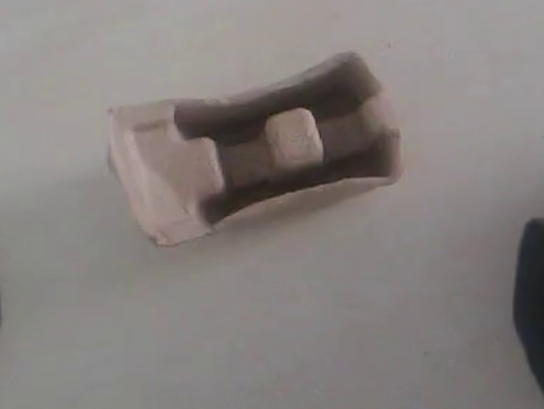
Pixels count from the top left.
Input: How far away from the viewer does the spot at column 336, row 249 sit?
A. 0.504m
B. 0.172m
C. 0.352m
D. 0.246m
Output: C
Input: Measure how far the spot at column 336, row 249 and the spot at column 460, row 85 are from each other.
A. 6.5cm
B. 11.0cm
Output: B
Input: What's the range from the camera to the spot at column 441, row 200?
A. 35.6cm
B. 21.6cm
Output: A
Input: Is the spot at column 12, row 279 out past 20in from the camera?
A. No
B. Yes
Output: A
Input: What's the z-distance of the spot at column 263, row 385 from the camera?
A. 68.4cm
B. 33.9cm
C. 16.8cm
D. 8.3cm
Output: B
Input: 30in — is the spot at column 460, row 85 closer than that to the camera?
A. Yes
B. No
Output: A
